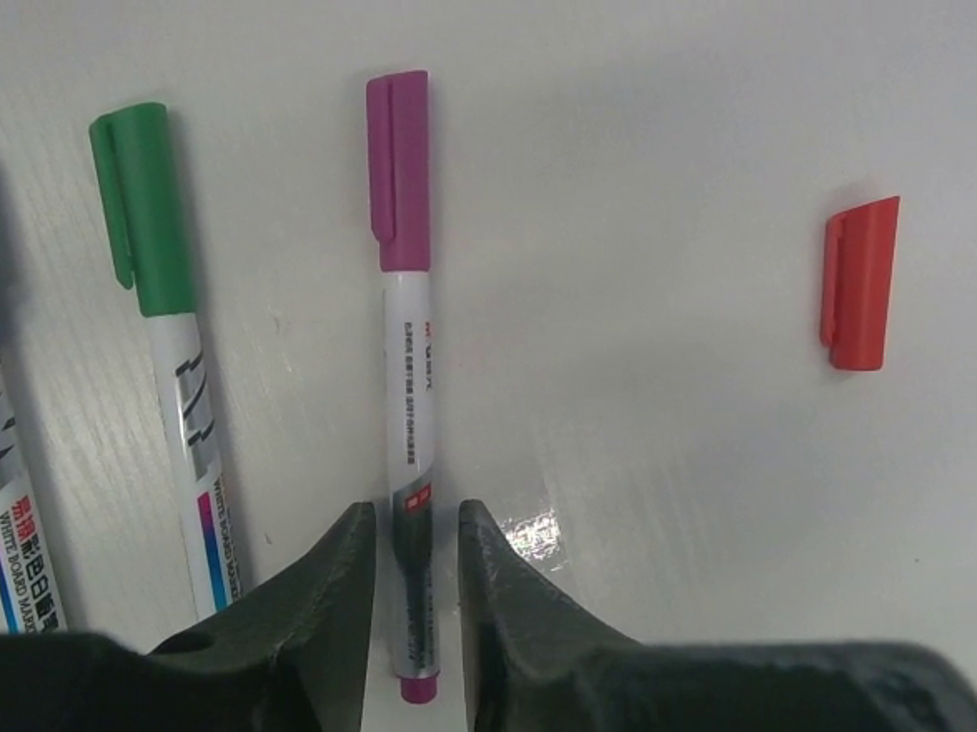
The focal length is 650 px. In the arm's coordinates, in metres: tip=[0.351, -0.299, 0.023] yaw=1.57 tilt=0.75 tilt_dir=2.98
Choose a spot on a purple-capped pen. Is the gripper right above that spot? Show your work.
Purple-capped pen: at (405, 333)
Spot straight below the gripper: (417, 513)
Error right in the image ≈ -0.003 m
Error up in the image ≈ 0.041 m
Image right, in the arm's axes = (cos(yaw), sin(yaw)) = (cos(1.57), sin(1.57)) = (0.001, 1.000)
Image up, in the arm's axes = (-sin(yaw), cos(yaw)) = (-1.000, 0.001)
Move = error right · image right + error up · image up = -0.003 · (0.001, 1.000) + 0.041 · (-1.000, 0.001) = (-0.041, -0.003) m
New position = tip + move = (0.351, -0.299) + (-0.041, -0.003) = (0.310, -0.302) m
Length of the move = √((-0.041)² + (-0.003)²) = 0.041 m
Lined up (within 0.02 m)? 0.041 ≥ 0.02, so no
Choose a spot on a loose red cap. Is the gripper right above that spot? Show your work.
Loose red cap: at (859, 283)
Spot straight below the gripper: (417, 513)
Error right in the image ≈ 0.107 m
Error up in the image ≈ 0.054 m
Image right, in the arm's axes = (cos(yaw), sin(yaw)) = (cos(1.57), sin(1.57)) = (0.001, 1.000)
Image up, in the arm's axes = (-sin(yaw), cos(yaw)) = (-1.000, 0.001)
Move = error right · image right + error up · image up = 0.107 · (0.001, 1.000) + 0.054 · (-1.000, 0.001) = (-0.054, 0.107) m
New position = tip + move = (0.351, -0.299) + (-0.054, 0.107) = (0.297, -0.192) m
Length of the move = √((-0.054)² + 0.107²) = 0.120 m
Lined up (within 0.02 m)? 0.120 ≥ 0.02, so no
